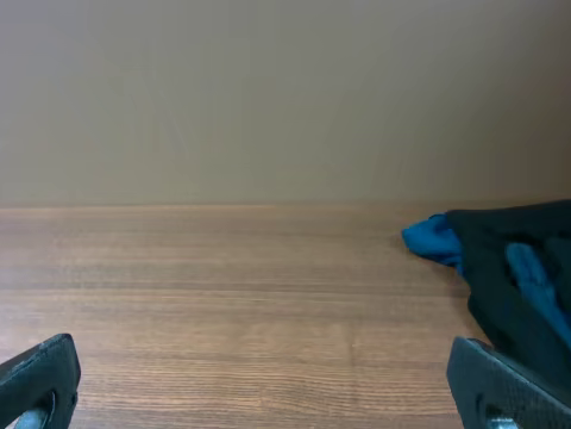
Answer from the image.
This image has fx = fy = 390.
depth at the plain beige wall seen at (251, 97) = 54.7 cm
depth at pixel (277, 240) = 52.9 cm
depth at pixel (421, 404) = 29.9 cm
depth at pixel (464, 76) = 53.4 cm
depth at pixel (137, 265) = 47.5 cm
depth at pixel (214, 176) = 60.8 cm
